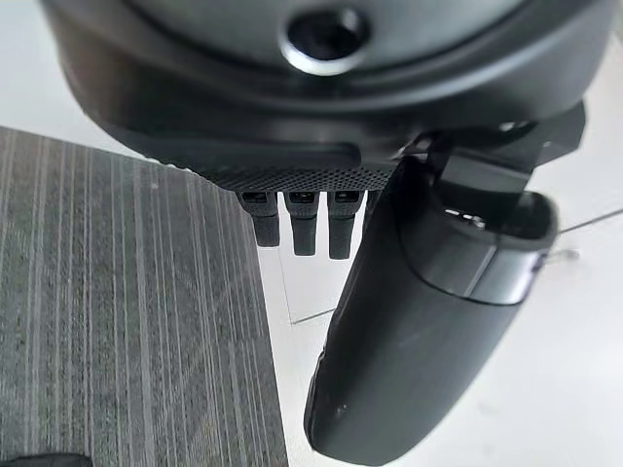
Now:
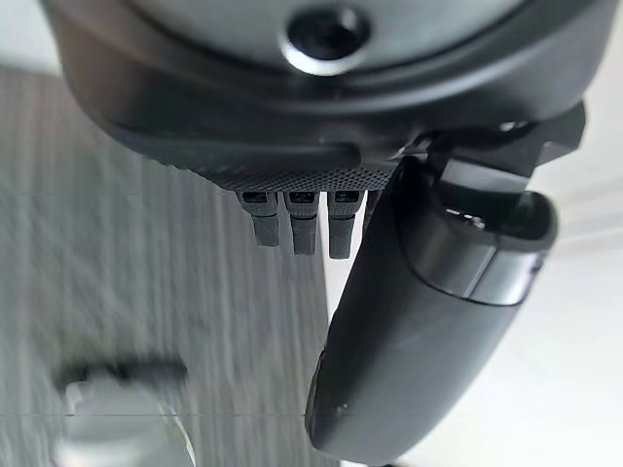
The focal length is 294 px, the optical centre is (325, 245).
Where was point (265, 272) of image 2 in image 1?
[195, 331]
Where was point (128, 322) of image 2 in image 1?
[11, 407]
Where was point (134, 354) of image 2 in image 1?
[17, 449]
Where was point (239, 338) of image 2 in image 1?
[161, 415]
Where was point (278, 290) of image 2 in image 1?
[212, 350]
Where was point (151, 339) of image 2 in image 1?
[40, 427]
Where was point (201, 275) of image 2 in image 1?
[113, 340]
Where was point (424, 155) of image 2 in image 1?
on the gripper
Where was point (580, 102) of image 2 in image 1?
on the gripper
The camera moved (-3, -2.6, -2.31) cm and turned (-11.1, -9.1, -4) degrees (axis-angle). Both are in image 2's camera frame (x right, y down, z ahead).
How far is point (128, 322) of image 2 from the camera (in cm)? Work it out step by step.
Match in image 1: (11, 407)
Lens distortion: too large to triangulate
Estimated depth ≈ 50.2 cm
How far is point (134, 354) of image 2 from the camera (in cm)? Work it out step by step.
Match in image 1: (17, 449)
Lens distortion: too large to triangulate
Estimated depth ≈ 49.8 cm
